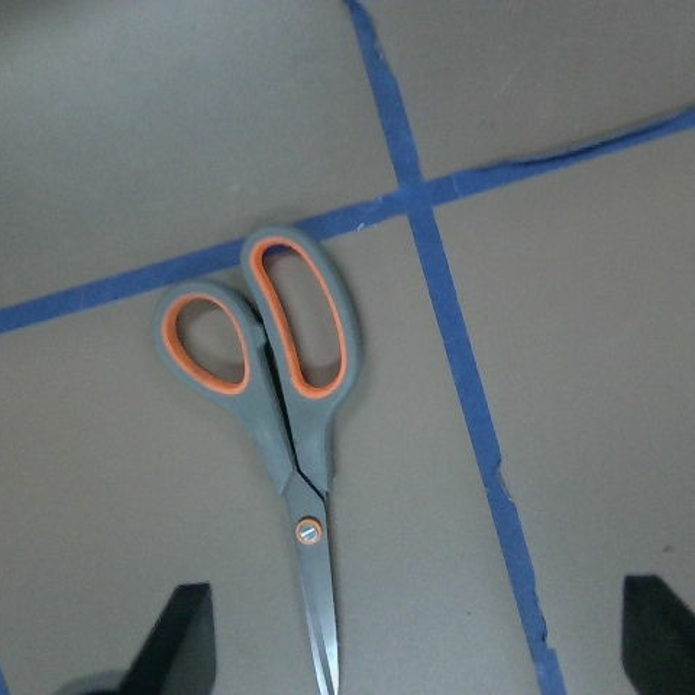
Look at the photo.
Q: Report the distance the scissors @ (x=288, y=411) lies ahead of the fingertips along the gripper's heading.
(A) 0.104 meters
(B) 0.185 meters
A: A
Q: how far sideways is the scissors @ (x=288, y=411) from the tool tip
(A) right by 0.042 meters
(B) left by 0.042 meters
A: B
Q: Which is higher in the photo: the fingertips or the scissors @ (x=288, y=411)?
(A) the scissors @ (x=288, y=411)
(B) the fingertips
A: A
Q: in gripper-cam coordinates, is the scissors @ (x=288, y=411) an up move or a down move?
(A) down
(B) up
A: B
